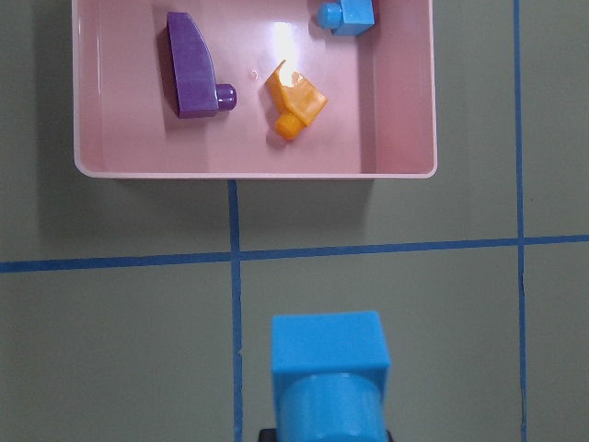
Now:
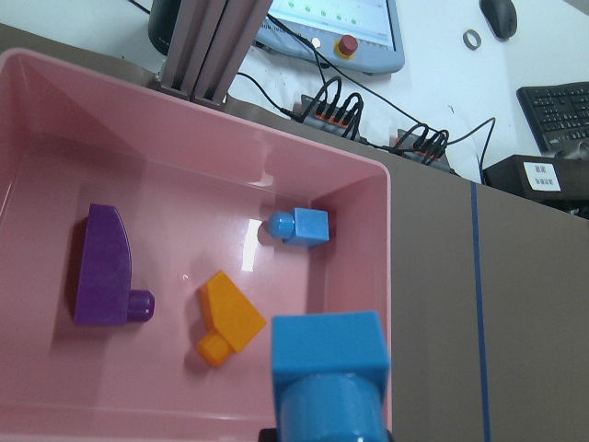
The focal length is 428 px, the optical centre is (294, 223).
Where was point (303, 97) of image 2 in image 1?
out of view
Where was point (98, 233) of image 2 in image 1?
[180, 36]
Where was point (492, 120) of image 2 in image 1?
out of view
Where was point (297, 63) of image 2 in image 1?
out of view
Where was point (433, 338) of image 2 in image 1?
[473, 108]
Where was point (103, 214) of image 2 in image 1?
[179, 20]
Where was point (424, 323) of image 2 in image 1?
[465, 96]
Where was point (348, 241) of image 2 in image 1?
[392, 22]
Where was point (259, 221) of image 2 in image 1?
[308, 15]
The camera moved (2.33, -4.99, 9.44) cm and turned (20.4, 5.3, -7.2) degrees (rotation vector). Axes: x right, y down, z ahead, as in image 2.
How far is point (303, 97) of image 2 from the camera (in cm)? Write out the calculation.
Match in image 1: out of view, so can't triangulate
Depth ≈ 63.7 cm
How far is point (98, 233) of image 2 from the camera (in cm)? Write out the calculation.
Match in image 1: (180, 36)
Lens distortion: small
Corrected for the turn = (180, 36) rotated by (-20.4, -5.3, 7.2) degrees = (162, 182)
Disparity in x = 162 − 98 = 64 px
Pixels from centre = 162 − 294 = -132 px
Depth = (focal length × move right − pixels from centre × move ahead) ÷ disparity = (428 × 2.33 − (-132) × 9.44) ÷ 64 = (997.24 − (-1246.08)) ÷ 64 = 2243.32 ÷ 64 = 35.1 cm
